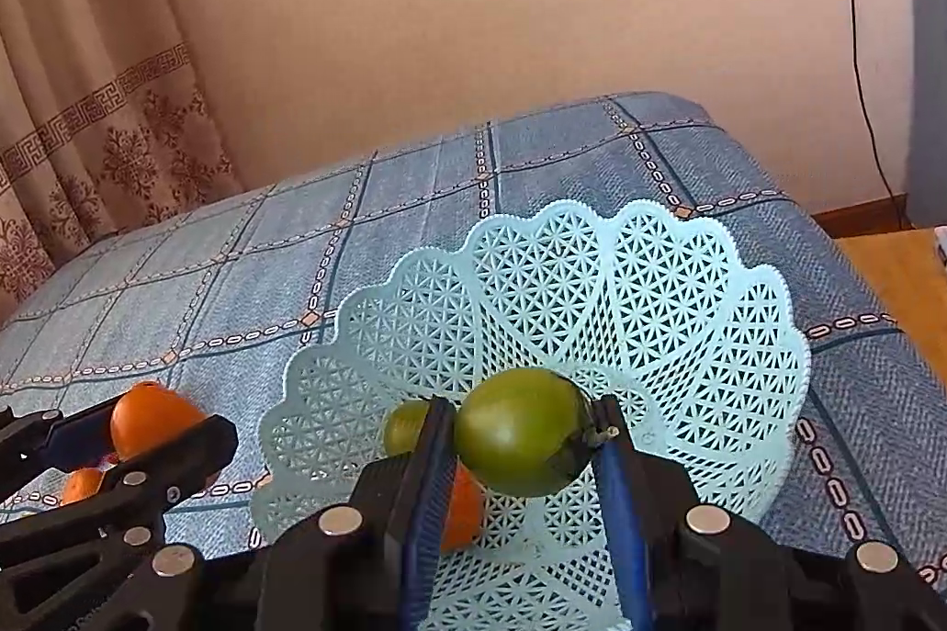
Prompt: The arm must reach the orange @ <149, 415>, starting from the green fruit @ <521, 427>; which direction across the image is that, left or right?
Response: left

Prompt: After a quarter turn clockwise, is the orange @ <149, 415> below or above the green fruit @ <521, 427>?
Response: above

